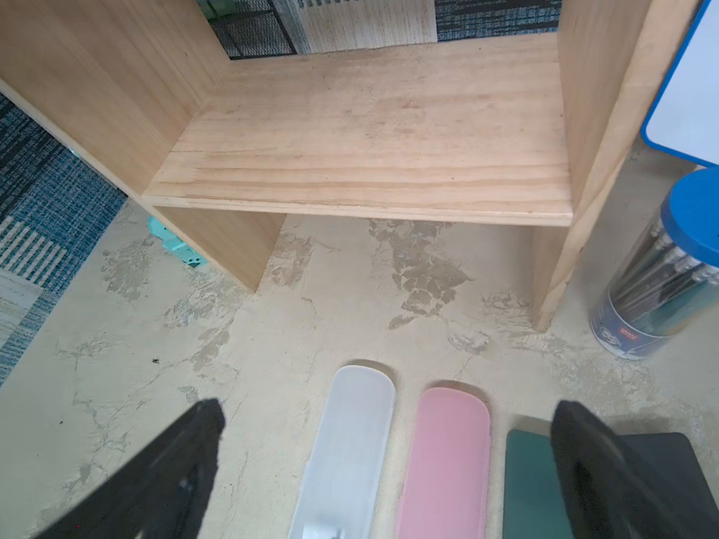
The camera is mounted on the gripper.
**Approach-axis distance from fingertips to the floor pink case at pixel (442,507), please.**
12.5 cm

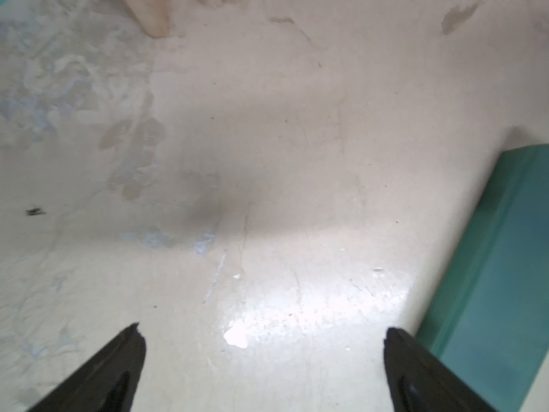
**Approach-axis distance from fingertips to the dark green case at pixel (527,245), please.**
8.2 cm

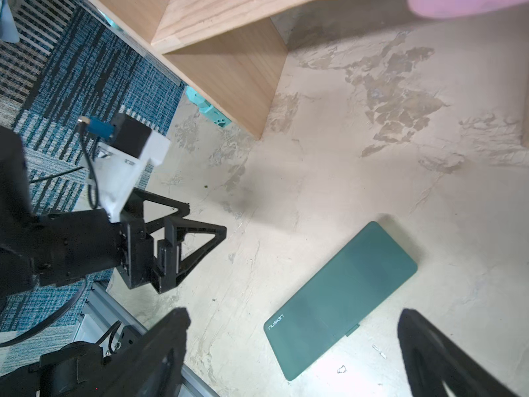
**Approach-axis distance from fingertips to the dark green case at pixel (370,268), please.**
13.6 cm

